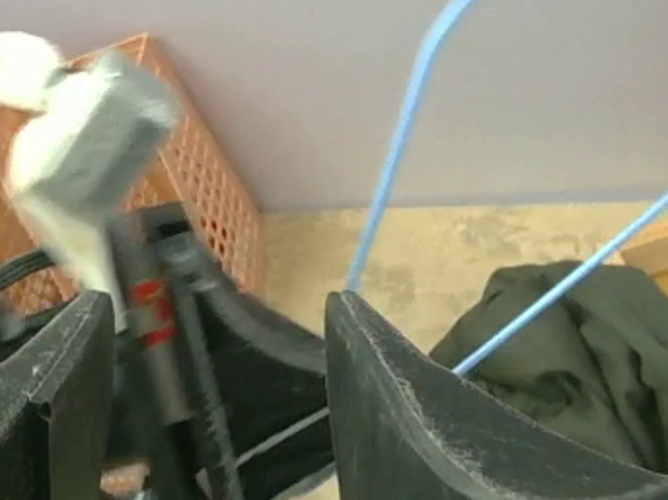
The range from the camera to the spot at pixel <639, 121> is 28.4 inches.
The z-distance from the camera to the spot at pixel <201, 467> is 10.8 inches.
The depth of the spot at pixel <259, 253> is 35.6 inches.
The real-world distance between the spot at pixel <259, 253> and the spot at pixel <575, 141> is approximately 13.2 inches.
Looking through the camera, the spot at pixel <575, 141> is about 29.9 inches away.
The estimated depth of the spot at pixel <620, 343> from the camera is 25.1 inches.
